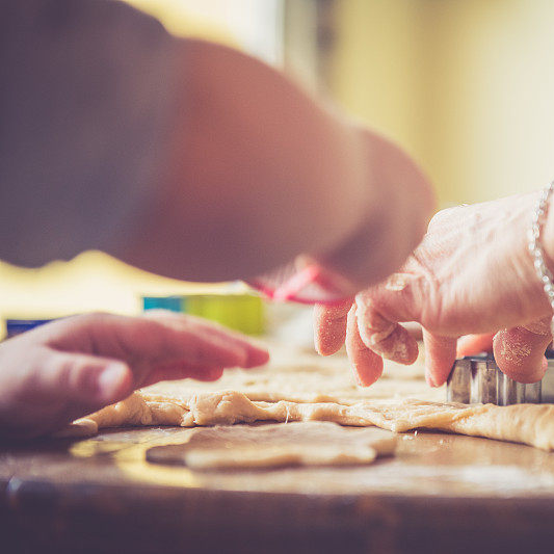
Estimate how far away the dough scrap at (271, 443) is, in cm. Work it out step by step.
Opposite edges: (146, 451), (398, 441)
Real size: about 9.5 cm
Size in the image = sqrt((398 - 146)^2 + (451 - 441)^2) = 252 px
Focal length: about 1350 px
Distance = focal length * real size / size in the image = 1350 * 9.5 / 252 = 50.9 cm
